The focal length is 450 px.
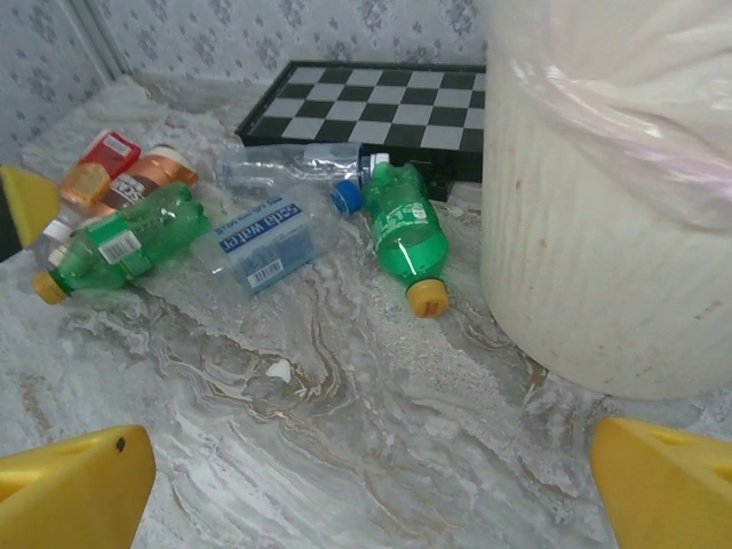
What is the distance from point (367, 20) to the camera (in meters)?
0.577

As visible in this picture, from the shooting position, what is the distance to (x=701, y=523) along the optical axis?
65 millimetres

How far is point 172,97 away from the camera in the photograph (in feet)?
2.216

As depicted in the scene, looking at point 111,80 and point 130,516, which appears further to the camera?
point 111,80

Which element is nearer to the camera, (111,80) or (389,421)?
(389,421)

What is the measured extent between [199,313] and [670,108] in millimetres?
371

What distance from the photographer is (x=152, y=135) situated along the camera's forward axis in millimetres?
612

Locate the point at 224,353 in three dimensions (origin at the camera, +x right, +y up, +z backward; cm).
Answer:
(-12.0, -6.6, -37.4)

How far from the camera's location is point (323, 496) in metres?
0.295

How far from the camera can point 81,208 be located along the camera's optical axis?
466mm

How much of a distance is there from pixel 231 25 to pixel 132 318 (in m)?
0.475

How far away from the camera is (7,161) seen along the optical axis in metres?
0.606

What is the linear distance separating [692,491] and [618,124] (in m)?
0.144

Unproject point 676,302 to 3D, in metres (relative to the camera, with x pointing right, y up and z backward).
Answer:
(0.154, -0.014, -0.220)

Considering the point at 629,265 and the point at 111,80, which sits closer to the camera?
the point at 629,265

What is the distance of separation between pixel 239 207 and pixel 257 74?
0.318 meters

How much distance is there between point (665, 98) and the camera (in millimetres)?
152

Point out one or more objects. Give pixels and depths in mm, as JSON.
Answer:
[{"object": "bin", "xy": [607, 229], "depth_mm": 209}]
